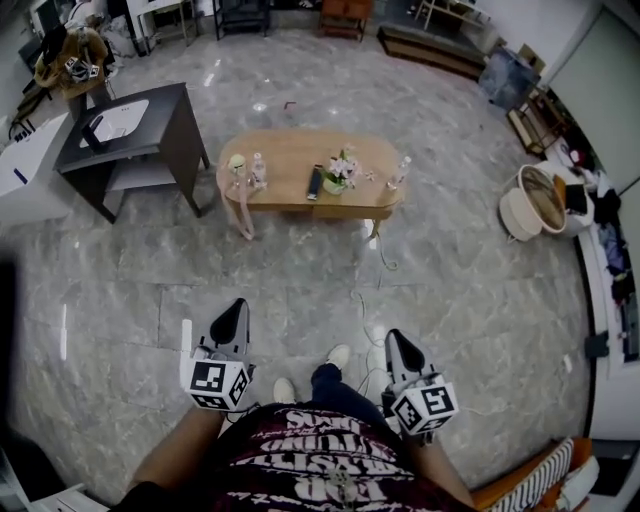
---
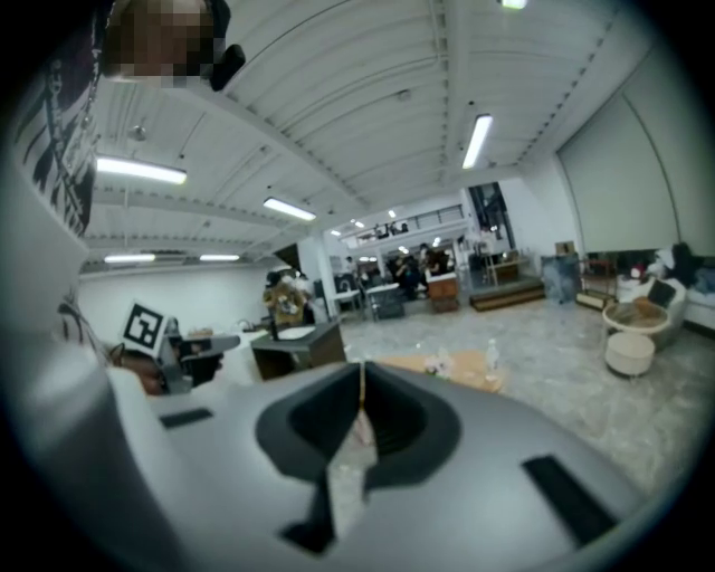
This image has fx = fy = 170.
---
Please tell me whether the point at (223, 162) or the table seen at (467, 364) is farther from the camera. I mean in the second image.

the point at (223, 162)

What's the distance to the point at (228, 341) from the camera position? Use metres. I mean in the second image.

0.2 meters

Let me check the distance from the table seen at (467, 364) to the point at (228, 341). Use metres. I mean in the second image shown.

1.2 meters

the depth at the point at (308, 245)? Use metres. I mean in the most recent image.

5.0 meters

